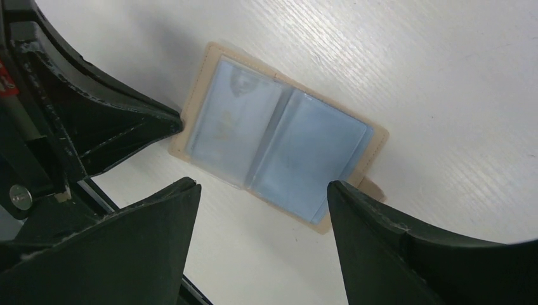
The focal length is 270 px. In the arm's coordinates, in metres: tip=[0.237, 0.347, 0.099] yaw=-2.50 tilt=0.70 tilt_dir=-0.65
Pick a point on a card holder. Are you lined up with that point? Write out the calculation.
Card holder: pixel (269, 136)
Spot straight below the gripper: (286, 152)
Offset right in the image: about -0.015 m
Offset up in the image: about 0.012 m
Image right, in the arm's axes = (cos(yaw), sin(yaw)) = (cos(-2.50), sin(-2.50)) = (-0.801, -0.598)
Image up, in the arm's axes = (-sin(yaw), cos(yaw)) = (0.598, -0.801)
Move = offset right * image right + offset up * image up = -0.015 * (-0.801, -0.598) + 0.012 * (0.598, -0.801) = (0.019, -0.001) m
Target = tip + move = (0.237, 0.347) + (0.019, -0.001) = (0.256, 0.346) m
Length of the move = sqrt(0.019^2 + (-0.001)^2) = 0.019 m
Lined up (within 0.02 m)? 0.019 < 0.02, so yes
